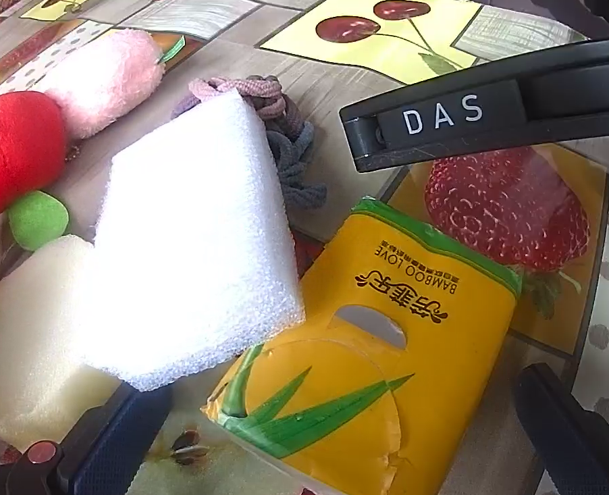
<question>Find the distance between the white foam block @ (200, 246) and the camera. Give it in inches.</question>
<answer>approximately 3.4 inches</answer>
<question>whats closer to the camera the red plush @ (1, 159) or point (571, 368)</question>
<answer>point (571, 368)</answer>
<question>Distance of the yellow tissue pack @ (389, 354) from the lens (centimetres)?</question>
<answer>approximately 8.5 centimetres</answer>
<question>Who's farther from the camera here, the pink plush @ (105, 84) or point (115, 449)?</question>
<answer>the pink plush @ (105, 84)</answer>
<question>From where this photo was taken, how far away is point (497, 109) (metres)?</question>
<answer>approximately 0.079 metres</answer>
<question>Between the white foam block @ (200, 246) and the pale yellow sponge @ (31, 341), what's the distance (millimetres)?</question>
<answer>approximately 59 millimetres</answer>
